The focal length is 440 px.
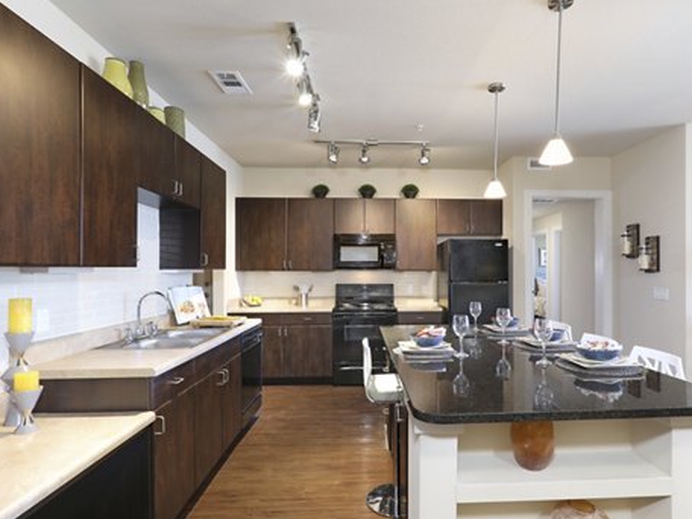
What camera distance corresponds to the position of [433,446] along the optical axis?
1.43 meters

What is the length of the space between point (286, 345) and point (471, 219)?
2.69 meters

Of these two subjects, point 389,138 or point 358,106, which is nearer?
point 358,106

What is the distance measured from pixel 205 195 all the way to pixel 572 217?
557 centimetres

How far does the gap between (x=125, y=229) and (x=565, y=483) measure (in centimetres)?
227

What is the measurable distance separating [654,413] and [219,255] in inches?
130

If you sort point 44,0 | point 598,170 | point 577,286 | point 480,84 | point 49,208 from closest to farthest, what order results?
point 49,208
point 44,0
point 480,84
point 598,170
point 577,286

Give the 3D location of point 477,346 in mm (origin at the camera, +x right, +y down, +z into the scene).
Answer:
(762, 504, 2469)

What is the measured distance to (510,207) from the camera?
201 inches

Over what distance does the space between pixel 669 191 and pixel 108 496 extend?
4825 millimetres

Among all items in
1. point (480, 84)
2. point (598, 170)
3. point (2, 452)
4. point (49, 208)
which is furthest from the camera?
point (598, 170)

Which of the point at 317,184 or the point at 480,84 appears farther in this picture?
the point at 317,184

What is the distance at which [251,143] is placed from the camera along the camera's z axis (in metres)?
4.68

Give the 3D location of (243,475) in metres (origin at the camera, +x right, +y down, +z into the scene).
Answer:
(-0.66, 1.42, 2.91)

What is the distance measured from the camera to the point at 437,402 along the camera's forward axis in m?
1.41

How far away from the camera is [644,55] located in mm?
2611

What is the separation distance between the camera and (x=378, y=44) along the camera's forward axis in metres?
2.64

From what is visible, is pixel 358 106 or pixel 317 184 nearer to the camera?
pixel 358 106

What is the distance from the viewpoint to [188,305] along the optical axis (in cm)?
370

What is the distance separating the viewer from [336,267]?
546 cm

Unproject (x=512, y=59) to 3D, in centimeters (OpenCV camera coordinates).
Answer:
(105, -125, 274)

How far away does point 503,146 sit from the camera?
4559 mm

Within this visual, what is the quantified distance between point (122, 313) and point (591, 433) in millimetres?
2744
